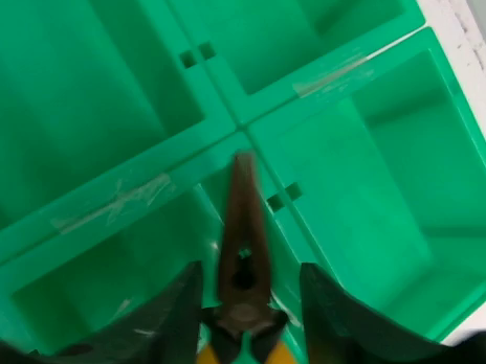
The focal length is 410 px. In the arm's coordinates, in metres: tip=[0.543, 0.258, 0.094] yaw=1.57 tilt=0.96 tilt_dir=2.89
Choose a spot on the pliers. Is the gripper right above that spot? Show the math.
Pliers: at (243, 312)
Spot straight below the gripper: (251, 274)
Error right in the image: about -0.005 m
Error up in the image: about -0.013 m
Image right, in the arm's axes = (cos(yaw), sin(yaw)) = (cos(1.57), sin(1.57)) = (0.001, 1.000)
Image up, in the arm's axes = (-sin(yaw), cos(yaw)) = (-1.000, 0.001)
Move = error right * image right + error up * image up = -0.005 * (0.001, 1.000) + (-0.013) * (-1.000, 0.001) = (0.013, -0.005) m
Target = tip + move = (0.543, 0.258) + (0.013, -0.005) = (0.556, 0.253) m
Distance to move = sqrt(0.013^2 + (-0.005)^2) = 0.014 m
Lined up (within 0.02 m)? 0.014 < 0.02, so yes
